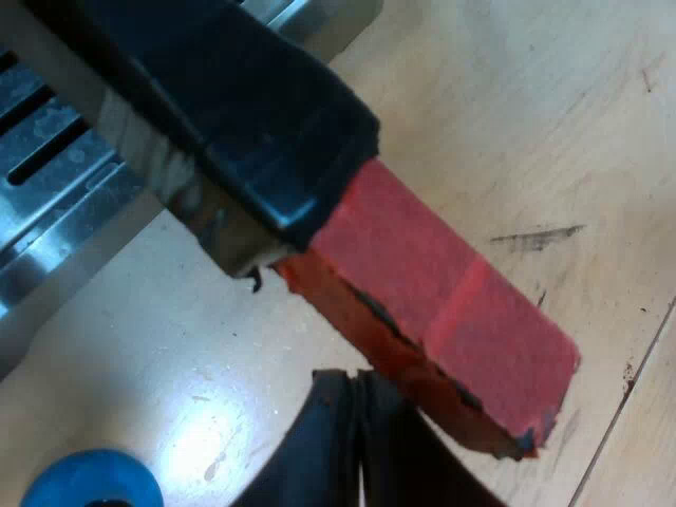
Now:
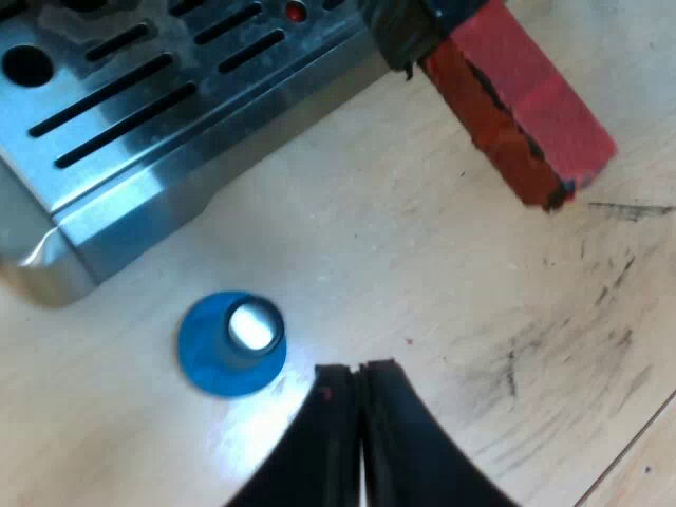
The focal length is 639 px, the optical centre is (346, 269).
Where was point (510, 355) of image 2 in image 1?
hidden
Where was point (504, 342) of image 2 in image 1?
hidden
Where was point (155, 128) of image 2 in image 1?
out of view
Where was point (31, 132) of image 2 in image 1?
out of view
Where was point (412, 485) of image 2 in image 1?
on the gripper
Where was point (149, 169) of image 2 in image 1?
out of view
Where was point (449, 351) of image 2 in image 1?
hidden
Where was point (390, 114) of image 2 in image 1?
hidden
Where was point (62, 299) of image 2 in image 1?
out of view
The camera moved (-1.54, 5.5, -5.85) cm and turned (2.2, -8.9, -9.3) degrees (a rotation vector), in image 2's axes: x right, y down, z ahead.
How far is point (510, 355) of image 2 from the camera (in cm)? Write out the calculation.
Same point in image 1: hidden, so can't triangulate
Estimated depth ≈ 35.1 cm
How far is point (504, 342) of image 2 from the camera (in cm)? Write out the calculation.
Same point in image 1: hidden, so can't triangulate
Estimated depth ≈ 35.2 cm
